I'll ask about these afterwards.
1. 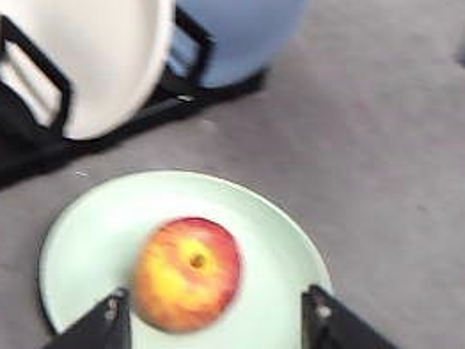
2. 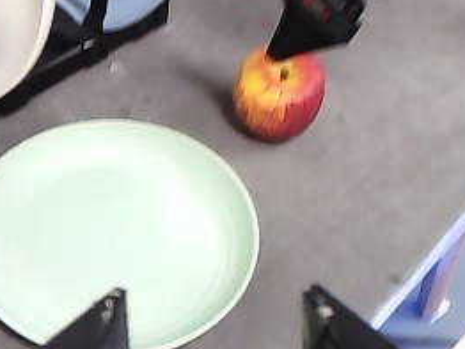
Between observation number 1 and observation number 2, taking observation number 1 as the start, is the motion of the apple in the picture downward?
no
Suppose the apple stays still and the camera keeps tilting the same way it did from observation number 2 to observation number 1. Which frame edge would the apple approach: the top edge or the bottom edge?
the bottom edge
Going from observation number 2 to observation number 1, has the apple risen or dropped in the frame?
dropped
